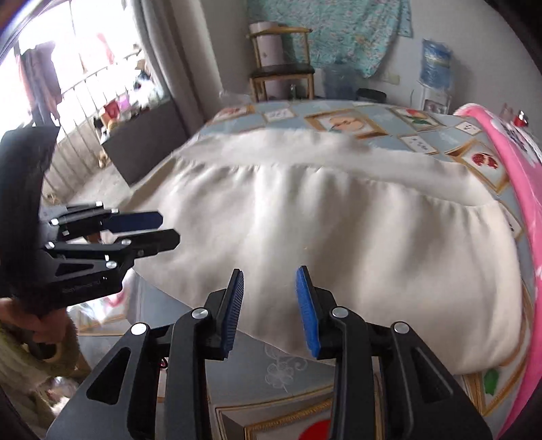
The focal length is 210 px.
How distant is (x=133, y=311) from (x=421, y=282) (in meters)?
0.28

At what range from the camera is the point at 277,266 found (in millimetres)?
163

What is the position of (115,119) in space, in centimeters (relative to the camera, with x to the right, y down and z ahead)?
(-105.3, -72.0, 100.6)

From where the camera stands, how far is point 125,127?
1.02 meters

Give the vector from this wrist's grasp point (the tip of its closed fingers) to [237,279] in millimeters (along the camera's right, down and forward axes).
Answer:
(-18, -7, -18)

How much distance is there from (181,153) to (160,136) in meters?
1.25

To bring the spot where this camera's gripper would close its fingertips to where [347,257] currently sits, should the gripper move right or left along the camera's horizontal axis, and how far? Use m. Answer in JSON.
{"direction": "right", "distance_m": 0.063}

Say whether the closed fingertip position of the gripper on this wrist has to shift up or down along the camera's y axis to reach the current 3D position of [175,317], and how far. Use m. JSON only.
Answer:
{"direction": "down", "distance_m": 0.053}

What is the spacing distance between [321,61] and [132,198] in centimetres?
185.1

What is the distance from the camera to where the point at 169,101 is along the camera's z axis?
1131 mm

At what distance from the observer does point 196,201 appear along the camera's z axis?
0.22 m

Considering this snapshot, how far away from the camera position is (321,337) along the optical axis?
2.75 inches

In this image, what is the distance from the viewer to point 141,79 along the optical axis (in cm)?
100.6

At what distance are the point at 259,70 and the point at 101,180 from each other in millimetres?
1679

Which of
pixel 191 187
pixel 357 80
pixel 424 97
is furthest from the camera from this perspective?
pixel 357 80

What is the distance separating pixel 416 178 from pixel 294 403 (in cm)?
25.6

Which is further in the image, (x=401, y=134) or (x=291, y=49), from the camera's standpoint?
(x=291, y=49)

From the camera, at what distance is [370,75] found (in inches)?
48.35

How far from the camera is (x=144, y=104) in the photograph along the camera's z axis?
3.518 feet

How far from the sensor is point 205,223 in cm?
19.4

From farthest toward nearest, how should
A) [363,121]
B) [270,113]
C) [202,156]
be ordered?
1. [270,113]
2. [363,121]
3. [202,156]

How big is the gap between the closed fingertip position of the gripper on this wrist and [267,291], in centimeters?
2.4

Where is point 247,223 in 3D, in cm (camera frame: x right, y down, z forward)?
(-2.0, -0.1, 19.5)

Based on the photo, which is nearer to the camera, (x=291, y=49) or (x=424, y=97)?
(x=424, y=97)

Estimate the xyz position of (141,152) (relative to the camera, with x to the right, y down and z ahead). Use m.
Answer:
(-0.895, -0.509, 1.214)

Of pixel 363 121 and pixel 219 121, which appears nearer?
pixel 363 121

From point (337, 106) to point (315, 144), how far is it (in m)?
0.26
